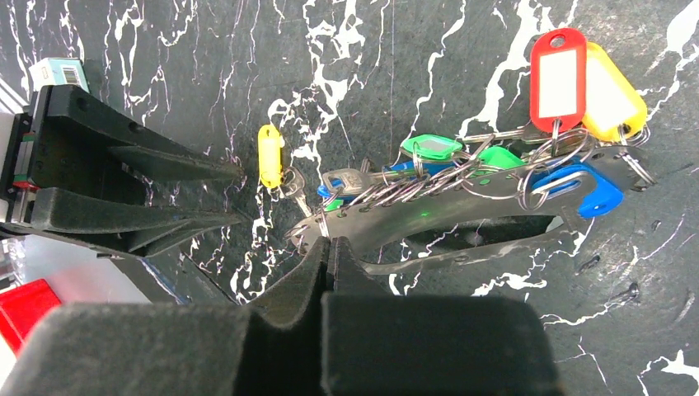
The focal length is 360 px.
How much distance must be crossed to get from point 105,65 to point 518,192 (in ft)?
1.399

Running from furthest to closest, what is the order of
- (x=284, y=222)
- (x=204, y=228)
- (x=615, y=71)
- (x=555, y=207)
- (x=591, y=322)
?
(x=284, y=222) > (x=204, y=228) > (x=591, y=322) > (x=555, y=207) > (x=615, y=71)

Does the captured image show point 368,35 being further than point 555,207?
Yes

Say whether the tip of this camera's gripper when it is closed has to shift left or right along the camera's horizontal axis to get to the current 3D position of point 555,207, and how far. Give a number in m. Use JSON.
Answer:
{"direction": "right", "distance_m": 0.098}

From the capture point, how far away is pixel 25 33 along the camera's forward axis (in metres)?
0.461

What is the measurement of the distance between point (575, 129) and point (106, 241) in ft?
0.878

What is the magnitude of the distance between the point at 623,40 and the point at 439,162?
93mm

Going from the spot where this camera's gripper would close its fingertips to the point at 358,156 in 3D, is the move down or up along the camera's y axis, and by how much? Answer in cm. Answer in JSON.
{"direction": "up", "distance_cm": 4.8}

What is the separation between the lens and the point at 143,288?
0.471 m

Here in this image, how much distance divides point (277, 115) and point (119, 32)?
8.56 inches

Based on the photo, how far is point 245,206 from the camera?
1.036 ft

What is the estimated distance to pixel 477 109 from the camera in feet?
0.628

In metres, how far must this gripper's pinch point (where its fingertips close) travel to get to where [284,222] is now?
0.152

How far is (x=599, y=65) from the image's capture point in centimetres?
13.5

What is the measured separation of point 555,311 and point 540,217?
0.184 feet

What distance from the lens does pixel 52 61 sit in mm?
384

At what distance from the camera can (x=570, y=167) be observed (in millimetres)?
140

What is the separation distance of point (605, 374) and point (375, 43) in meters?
0.226

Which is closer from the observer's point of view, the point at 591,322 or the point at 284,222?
the point at 591,322

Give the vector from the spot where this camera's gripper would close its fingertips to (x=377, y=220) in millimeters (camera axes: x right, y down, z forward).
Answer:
(20, -9, 16)

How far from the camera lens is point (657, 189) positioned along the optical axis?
0.523ft

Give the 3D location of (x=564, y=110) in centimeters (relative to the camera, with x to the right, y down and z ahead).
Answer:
(8.3, -3.5, 13.7)

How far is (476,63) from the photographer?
186 mm

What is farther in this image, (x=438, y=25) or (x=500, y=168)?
(x=438, y=25)

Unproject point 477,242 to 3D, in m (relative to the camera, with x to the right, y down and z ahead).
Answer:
(0.075, 0.024, 0.210)

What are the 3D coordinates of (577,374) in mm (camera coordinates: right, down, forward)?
(129, 98, 200)

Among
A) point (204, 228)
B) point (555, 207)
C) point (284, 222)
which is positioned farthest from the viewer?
point (284, 222)
